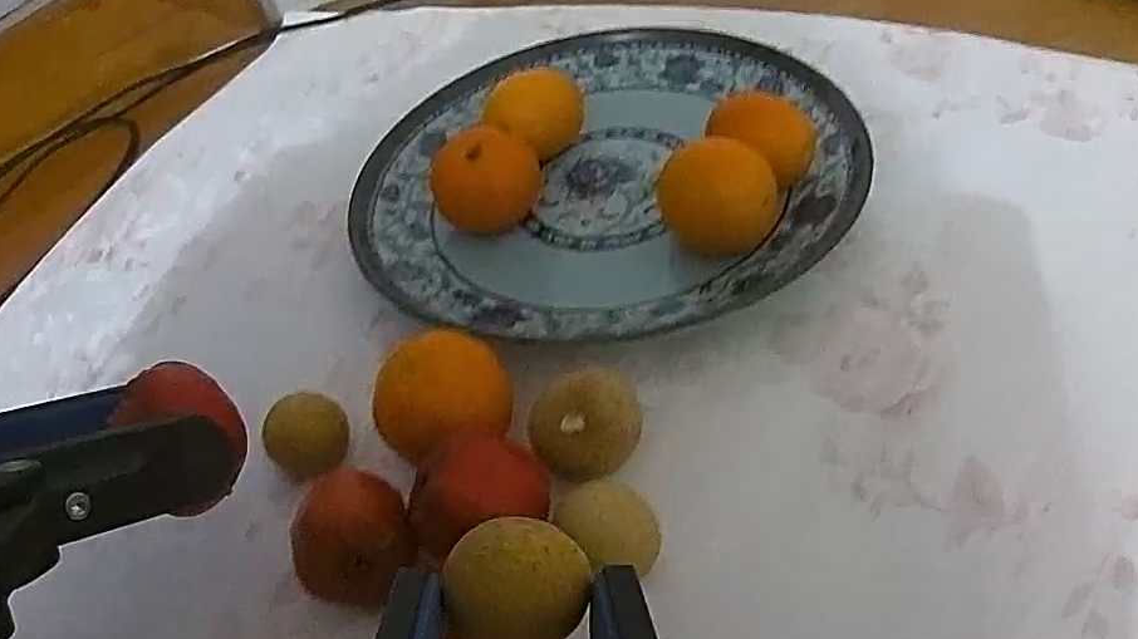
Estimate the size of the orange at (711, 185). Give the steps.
Actual span ≈ 3.5 cm
Edges: (683, 147), (756, 245)
Span in pixels = √((756 - 683)² + (245 - 147)²) = 122 px
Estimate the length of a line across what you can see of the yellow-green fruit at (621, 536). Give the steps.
Actual span ≈ 2.4 cm
Edges: (578, 487), (650, 569)
Span in pixels = √((650 - 578)² + (569 - 487)²) = 109 px
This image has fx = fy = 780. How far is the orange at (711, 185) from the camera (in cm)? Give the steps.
Distance = focal length · actual span / span in pixels = 780 · 3.5 / 122 = 22.4 cm
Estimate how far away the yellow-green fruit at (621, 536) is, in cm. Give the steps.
Distance = focal length · actual span / span in pixels = 780 · 2.4 / 109 = 17.2 cm
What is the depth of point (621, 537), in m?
0.16
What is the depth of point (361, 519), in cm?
16.9
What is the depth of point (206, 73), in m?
0.46
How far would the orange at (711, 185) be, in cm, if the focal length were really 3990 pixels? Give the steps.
Distance = focal length · actual span / span in pixels = 3990 · 3.5 / 122 = 114.5 cm
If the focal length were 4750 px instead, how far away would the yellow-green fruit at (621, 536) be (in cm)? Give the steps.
Distance = focal length · actual span / span in pixels = 4750 · 2.4 / 109 = 104.6 cm
